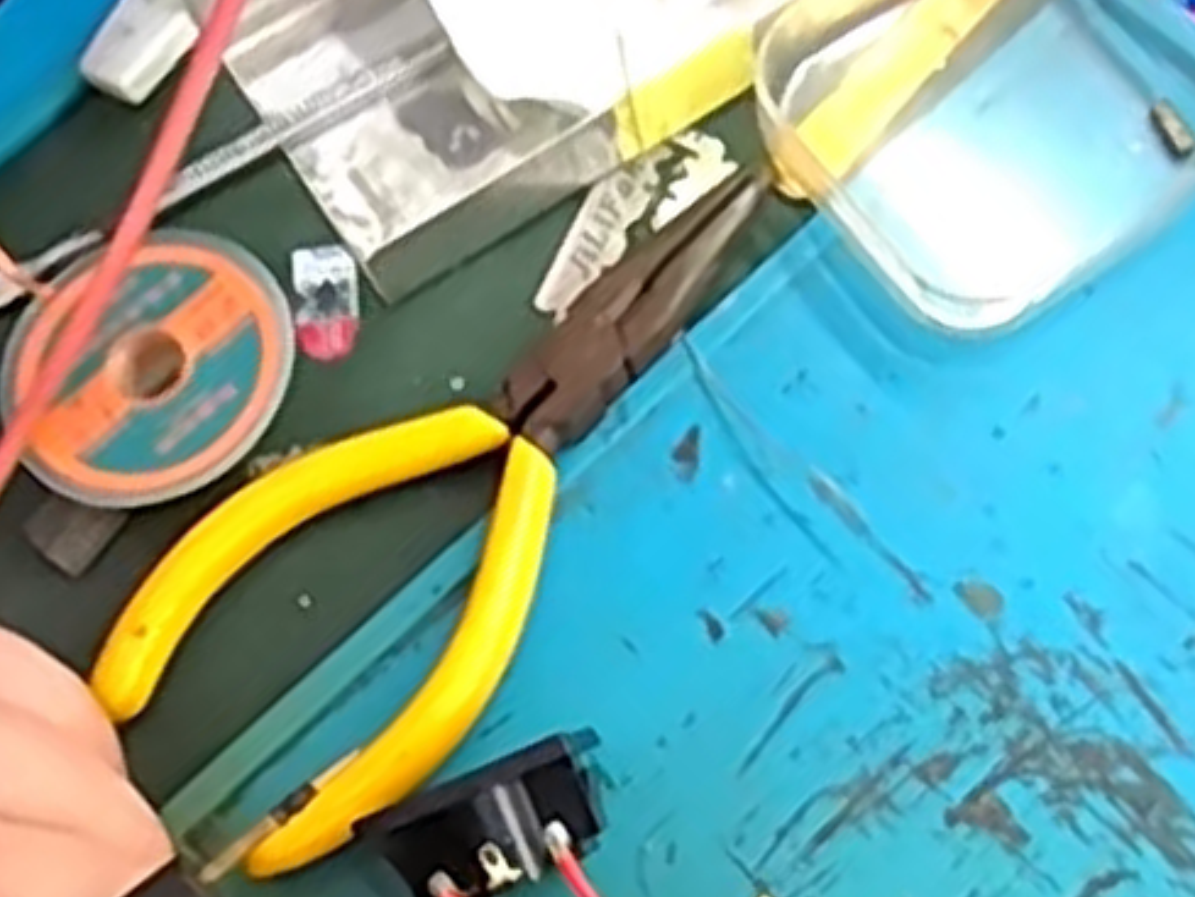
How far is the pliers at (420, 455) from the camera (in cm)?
24.6
